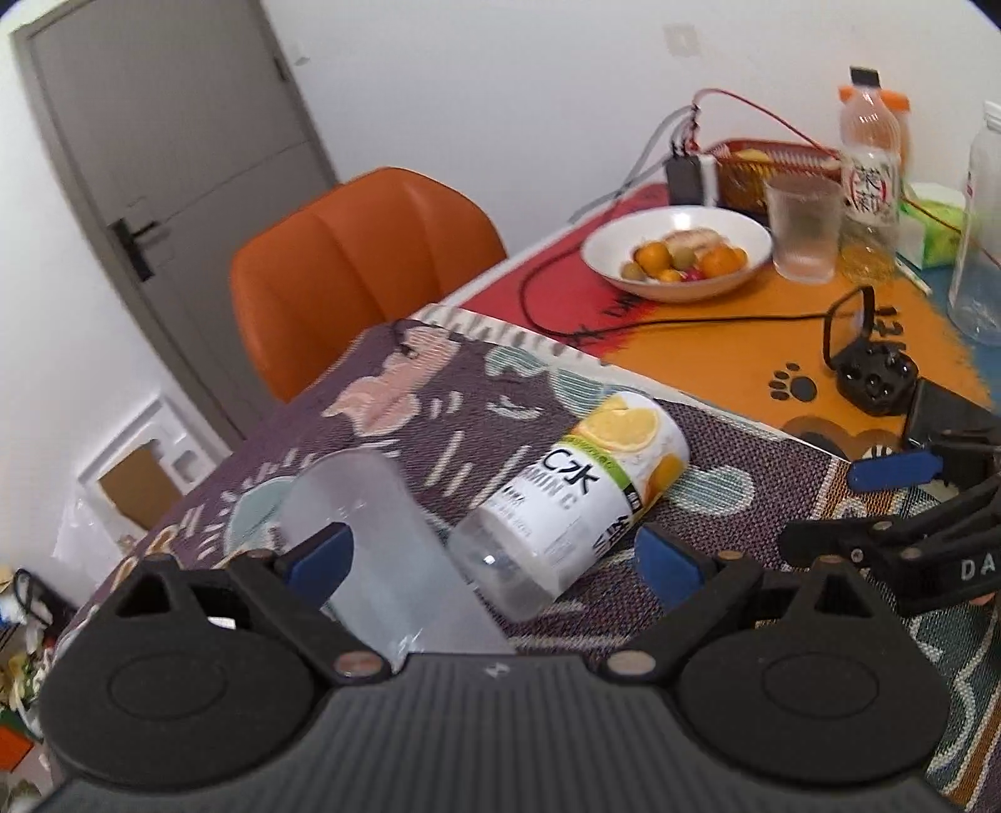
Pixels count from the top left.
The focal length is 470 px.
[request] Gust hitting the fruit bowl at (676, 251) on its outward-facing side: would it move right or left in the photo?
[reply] Left.
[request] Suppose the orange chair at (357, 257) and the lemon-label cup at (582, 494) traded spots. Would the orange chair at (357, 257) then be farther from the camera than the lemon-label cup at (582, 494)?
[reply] No.
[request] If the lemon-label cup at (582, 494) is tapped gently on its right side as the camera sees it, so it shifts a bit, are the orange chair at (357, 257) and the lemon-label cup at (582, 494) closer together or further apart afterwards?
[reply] Closer together.
